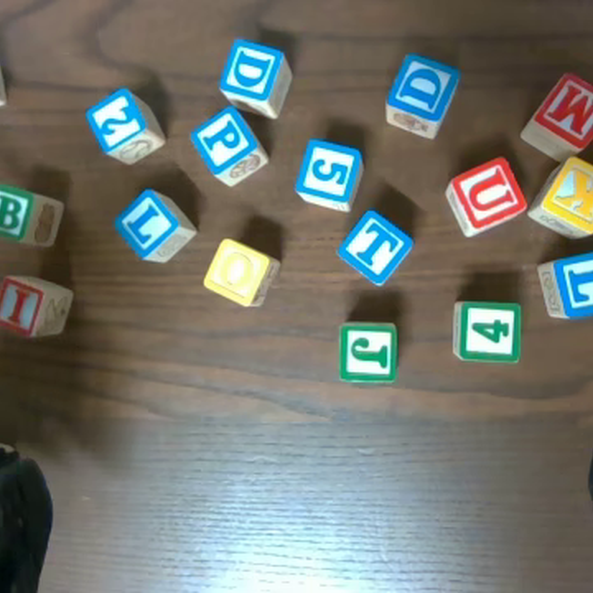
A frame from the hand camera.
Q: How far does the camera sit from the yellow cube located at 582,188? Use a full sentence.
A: Relative to the camera, the yellow cube located at 582,188 sits at a depth of 27.0 centimeters.
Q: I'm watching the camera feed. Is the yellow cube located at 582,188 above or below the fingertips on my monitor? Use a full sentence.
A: In the 2D image, the yellow cube located at 582,188 is above the fingertips.
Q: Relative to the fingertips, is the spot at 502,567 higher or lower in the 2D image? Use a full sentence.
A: The spot at 502,567 is lower in the 2D image.
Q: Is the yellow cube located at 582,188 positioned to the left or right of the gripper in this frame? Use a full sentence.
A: From the hand's current position, the yellow cube located at 582,188 is to the right.
